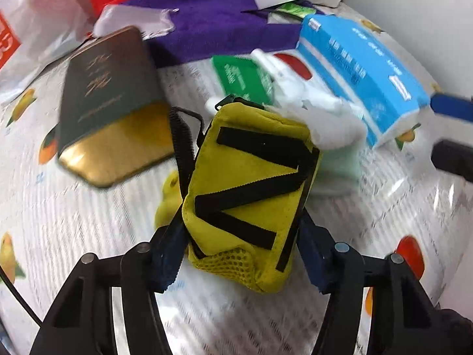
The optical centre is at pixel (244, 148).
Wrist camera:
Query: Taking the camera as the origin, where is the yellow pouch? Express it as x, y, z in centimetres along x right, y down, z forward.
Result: (0.9, 0.1, 11.3)
